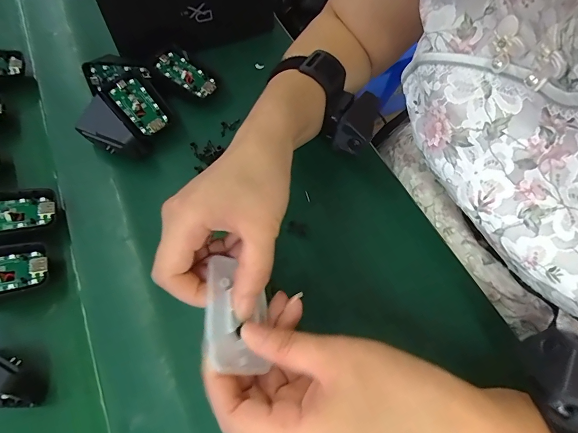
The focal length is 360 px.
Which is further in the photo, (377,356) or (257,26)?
(257,26)

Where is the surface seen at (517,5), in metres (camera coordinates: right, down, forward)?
(0.117, -0.108, 0.182)

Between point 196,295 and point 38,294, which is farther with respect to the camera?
point 38,294

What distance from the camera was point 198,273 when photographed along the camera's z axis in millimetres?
225

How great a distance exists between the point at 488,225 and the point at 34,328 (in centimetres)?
35.3

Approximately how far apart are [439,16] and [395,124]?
16.6 cm

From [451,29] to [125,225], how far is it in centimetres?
29.5

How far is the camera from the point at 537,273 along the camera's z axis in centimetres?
20.2

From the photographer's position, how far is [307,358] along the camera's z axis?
187mm

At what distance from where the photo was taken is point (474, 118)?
217 mm

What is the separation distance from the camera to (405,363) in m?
0.18

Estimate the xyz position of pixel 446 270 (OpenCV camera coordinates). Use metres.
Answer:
(0.134, 0.046, 0.308)

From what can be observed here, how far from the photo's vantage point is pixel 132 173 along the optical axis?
343 millimetres

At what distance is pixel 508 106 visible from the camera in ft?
0.69

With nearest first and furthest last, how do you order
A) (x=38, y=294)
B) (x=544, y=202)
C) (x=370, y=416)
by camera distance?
(x=370, y=416) < (x=544, y=202) < (x=38, y=294)

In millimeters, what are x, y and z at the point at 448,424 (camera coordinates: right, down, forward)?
(76, 99, 174)

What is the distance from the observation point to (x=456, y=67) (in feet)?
0.72

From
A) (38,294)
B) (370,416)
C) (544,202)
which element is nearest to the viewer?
(370,416)

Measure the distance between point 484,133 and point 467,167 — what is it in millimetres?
24

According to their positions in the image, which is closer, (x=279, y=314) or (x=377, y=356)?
(x=377, y=356)

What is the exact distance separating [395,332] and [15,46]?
73.1 cm

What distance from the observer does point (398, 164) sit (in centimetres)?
37.0

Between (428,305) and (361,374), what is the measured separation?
5.76 inches
